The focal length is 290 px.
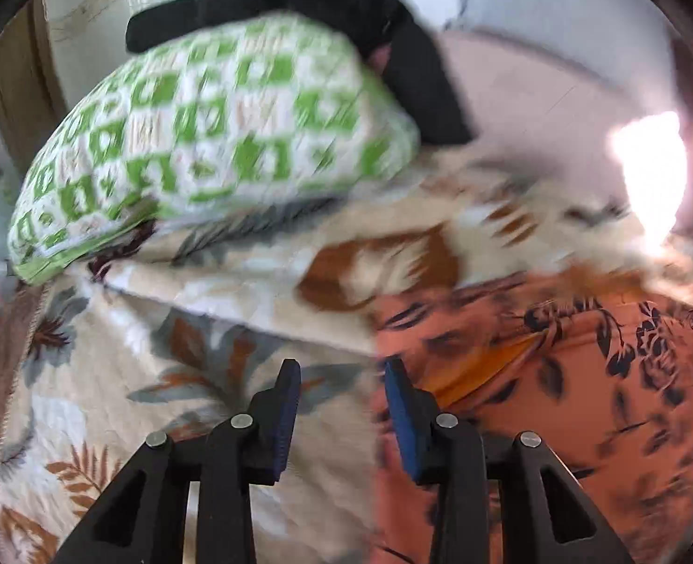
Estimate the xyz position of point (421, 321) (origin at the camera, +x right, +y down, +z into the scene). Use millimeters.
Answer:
(46, 24, 168)

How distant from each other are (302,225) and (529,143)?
0.299 meters

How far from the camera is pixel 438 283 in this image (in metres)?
0.210

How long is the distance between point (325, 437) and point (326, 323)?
0.073m

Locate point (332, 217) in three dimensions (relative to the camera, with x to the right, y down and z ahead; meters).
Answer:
(-0.013, -0.060, 0.263)

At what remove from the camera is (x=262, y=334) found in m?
0.192

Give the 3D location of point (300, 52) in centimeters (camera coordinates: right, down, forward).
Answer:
(-3.5, -18.7, 17.5)

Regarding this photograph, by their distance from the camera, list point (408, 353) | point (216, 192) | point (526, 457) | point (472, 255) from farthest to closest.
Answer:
point (472, 255) → point (216, 192) → point (408, 353) → point (526, 457)

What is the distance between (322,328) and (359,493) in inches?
4.21

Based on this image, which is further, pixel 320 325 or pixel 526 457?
pixel 320 325

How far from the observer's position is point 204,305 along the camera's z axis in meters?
0.194

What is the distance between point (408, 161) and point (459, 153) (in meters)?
0.111

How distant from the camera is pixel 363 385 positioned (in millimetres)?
170

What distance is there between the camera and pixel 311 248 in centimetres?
23.4

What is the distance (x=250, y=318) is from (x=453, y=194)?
0.236m

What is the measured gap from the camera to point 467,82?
25.9 centimetres

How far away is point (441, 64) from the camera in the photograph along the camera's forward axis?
25.6 centimetres

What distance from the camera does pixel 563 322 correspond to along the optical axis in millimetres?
171

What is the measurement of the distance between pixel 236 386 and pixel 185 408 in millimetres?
41

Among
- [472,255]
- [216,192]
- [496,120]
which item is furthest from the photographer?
[496,120]

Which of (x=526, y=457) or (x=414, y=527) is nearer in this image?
(x=526, y=457)

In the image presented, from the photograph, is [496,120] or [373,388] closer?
[373,388]

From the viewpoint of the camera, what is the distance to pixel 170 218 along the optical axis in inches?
10.31
